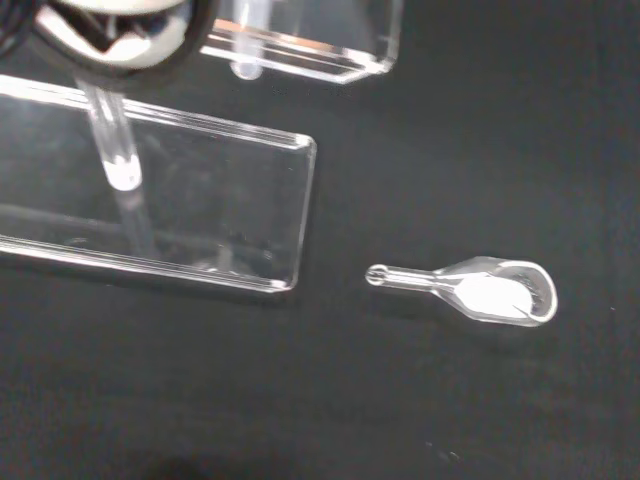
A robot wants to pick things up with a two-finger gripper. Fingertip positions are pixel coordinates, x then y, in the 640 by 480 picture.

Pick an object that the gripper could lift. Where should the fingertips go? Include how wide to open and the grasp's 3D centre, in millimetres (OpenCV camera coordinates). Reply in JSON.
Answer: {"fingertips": [[485, 321], [498, 247]], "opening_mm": 46, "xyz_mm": [96, 24, 349]}

